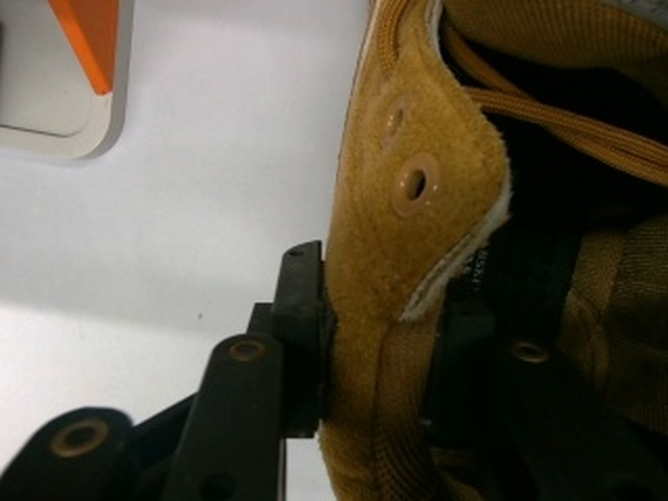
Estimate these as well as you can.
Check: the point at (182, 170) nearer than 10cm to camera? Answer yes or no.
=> No.
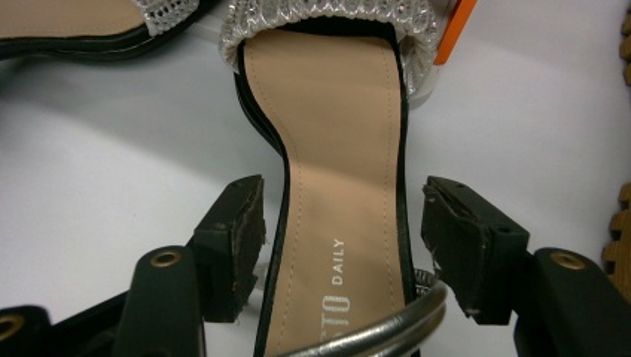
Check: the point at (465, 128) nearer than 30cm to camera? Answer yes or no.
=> Yes.
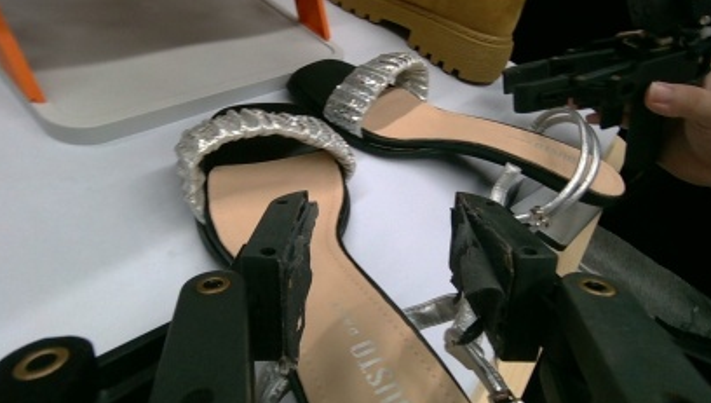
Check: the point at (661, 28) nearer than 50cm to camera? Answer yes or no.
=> Yes.
